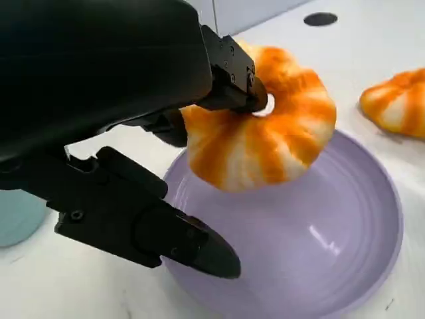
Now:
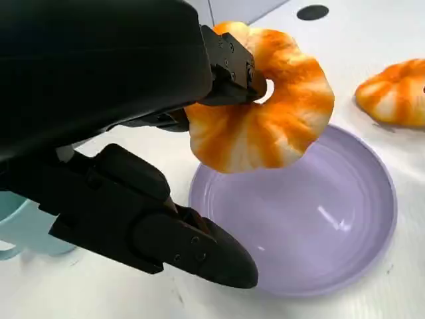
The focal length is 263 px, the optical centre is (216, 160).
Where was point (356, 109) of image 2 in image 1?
[360, 117]
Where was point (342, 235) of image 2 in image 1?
[334, 256]
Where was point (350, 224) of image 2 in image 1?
[342, 246]
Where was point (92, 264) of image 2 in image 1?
[38, 263]
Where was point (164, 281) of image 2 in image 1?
[116, 291]
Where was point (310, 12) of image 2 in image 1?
[318, 18]
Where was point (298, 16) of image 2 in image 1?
[305, 22]
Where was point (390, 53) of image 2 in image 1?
[401, 63]
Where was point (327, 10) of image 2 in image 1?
[336, 18]
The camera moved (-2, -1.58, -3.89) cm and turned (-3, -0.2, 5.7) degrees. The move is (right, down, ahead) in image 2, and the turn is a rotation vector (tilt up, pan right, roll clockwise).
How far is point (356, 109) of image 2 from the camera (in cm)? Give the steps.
In image 1: (360, 117)
Lens distortion: small
Without the rotation = (360, 117) rotated by (3, 0.2, -5.7) degrees = (357, 88)
Parallax in y = 88 − 109 = -21 px
Pixels from centre = 88 − 160 = -72 px
Depth = (focal length × move down − pixels from centre × move ahead) / parallax = (263 × (-1.58) − (-72) × (-3.89)) / (-21) = (-415.54 − 280.08) / (-21) = -695.62 / (-21) = 33.1 cm
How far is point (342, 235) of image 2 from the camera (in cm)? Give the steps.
In image 1: (334, 256)
Lens distortion: small
Without the rotation = (334, 256) rotated by (3, 0.2, -5.7) degrees = (341, 229)
Parallax in y = 229 − 235 = -6 px, too small to triangulate
Estimated depth ≈ 24.4 cm
